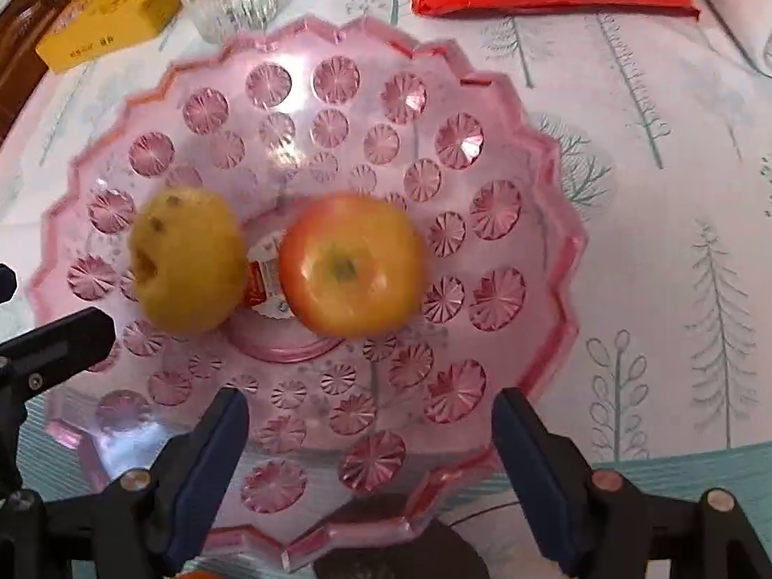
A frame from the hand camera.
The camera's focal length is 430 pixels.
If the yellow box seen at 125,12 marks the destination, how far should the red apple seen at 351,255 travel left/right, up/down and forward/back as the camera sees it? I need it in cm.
24.3 to the left; 26.4 up; 14.4 forward

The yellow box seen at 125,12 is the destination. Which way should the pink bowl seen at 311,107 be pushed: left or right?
left

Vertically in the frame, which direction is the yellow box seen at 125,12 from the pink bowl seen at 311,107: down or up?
up

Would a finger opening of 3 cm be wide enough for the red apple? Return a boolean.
False

